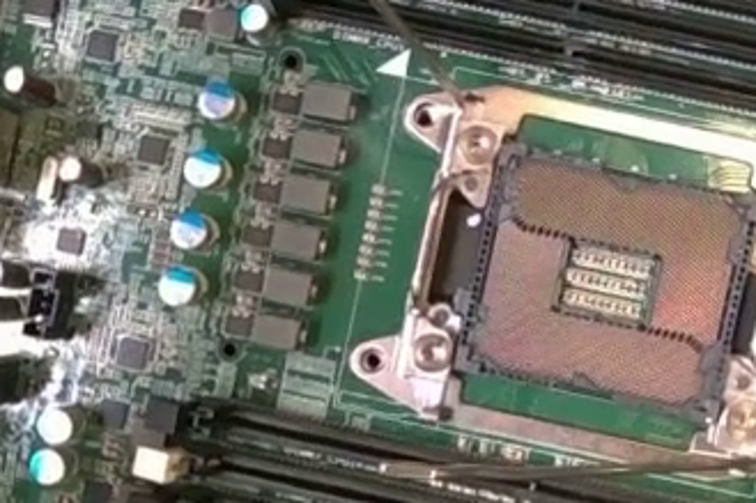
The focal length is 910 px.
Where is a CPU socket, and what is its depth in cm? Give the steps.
Pixel: (575, 276)
Opposite edges: (572, 449), (647, 115)
Size in pixels = sqrt((647 - 572)^2 + (449 - 115)^2) = 342 px
Real size: about 7.7 cm
Depth = focal length * real size / size in pixels = 910 * 7.7 / 342 = 20.5 cm
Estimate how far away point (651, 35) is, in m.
0.20
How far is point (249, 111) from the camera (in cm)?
20.4
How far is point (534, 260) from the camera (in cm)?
20.1
